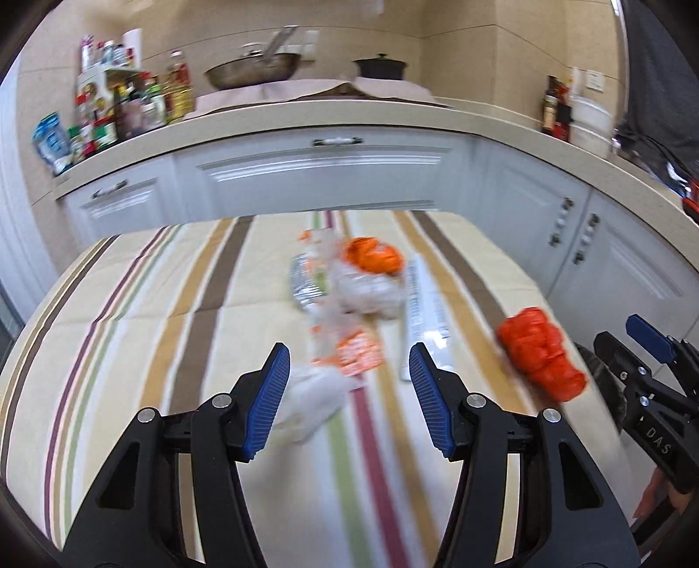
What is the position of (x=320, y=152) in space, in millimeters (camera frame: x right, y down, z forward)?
(-72, -304, 580)

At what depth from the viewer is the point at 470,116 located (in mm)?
578

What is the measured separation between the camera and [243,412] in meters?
0.073

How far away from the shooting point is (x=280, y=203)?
62.8 centimetres

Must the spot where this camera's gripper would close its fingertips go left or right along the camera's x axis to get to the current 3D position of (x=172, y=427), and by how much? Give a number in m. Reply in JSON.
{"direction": "left", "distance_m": 0.057}

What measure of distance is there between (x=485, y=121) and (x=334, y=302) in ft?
2.227

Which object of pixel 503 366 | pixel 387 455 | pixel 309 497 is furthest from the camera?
pixel 503 366

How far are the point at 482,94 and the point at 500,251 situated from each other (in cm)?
70.3

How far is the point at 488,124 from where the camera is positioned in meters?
0.560

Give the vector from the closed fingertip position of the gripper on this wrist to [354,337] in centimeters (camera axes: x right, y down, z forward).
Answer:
(0.3, 0.9, 7.9)

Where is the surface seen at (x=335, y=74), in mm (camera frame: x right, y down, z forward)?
(-65, -860, 877)

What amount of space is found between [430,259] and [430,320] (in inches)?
5.03

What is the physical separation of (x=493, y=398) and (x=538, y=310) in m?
0.085

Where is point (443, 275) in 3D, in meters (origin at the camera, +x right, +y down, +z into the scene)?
(0.104, -0.007, 0.293)

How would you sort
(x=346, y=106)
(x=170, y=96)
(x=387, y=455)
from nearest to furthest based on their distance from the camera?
(x=387, y=455) < (x=346, y=106) < (x=170, y=96)

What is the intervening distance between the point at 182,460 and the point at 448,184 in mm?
834

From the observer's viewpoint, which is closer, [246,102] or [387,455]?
[387,455]

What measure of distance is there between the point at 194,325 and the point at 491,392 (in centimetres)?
26.8

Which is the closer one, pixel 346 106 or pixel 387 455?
pixel 387 455

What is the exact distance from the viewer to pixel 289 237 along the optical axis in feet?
1.173

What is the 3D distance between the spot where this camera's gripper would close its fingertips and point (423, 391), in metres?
0.047

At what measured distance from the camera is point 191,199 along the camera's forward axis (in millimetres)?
554

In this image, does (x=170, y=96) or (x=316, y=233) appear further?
(x=170, y=96)

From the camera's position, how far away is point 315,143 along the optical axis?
21.36 inches

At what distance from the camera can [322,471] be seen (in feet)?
0.448

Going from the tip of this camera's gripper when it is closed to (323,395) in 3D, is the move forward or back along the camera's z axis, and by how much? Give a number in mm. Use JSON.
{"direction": "forward", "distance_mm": 22}

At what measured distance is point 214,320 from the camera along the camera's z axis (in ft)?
0.763
